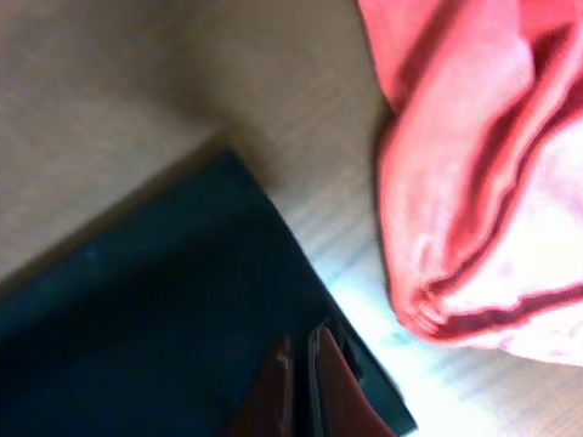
In camera coordinates, the spot at (61, 202) has a depth of 17 cm.
The estimated depth of the spot at (429, 234) from the camera is 18 cm.
The range from the camera to the spot at (131, 381) is 19 cm.
